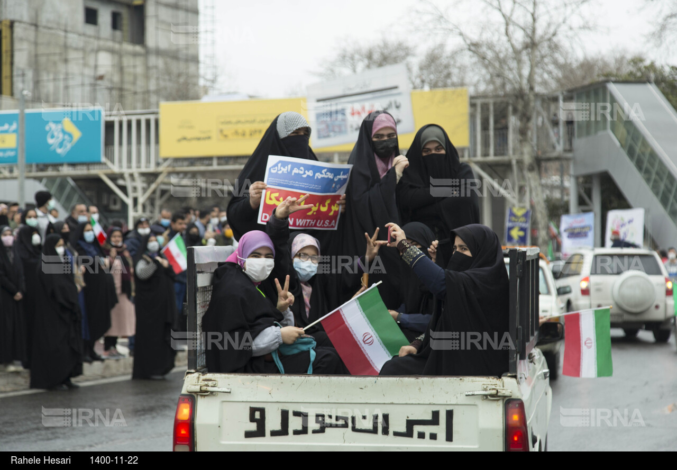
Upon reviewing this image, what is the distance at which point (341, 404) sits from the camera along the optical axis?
345 centimetres

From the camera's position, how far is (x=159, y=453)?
5.75 meters

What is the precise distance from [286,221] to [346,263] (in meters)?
0.66

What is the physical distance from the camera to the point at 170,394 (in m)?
8.71

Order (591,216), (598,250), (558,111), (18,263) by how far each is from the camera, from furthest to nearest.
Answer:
(558,111), (591,216), (598,250), (18,263)

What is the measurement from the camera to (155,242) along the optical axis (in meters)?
10.4

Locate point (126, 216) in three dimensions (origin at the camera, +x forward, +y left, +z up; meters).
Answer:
(41.78, 11.54, 1.02)

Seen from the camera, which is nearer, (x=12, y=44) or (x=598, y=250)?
(x=598, y=250)

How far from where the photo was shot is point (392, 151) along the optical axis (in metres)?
5.16

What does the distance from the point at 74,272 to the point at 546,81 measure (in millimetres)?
26092

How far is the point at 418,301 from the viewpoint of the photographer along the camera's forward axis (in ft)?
15.5

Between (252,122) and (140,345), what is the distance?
858 inches

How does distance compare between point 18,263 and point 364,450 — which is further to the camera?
point 18,263

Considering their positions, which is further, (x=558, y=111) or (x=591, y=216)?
(x=558, y=111)

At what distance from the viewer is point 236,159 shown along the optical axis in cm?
3284

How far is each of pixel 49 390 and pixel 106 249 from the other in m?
3.23

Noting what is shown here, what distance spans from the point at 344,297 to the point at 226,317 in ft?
4.51

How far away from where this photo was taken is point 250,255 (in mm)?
4070

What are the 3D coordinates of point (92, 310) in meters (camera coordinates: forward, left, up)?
(10.77, 3.45, -1.06)

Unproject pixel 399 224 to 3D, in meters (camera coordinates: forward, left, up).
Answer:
(5.01, -0.40, 0.07)

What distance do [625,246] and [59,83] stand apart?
36013 mm

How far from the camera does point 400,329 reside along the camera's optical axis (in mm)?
4457

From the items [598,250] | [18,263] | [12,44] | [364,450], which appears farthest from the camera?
[12,44]
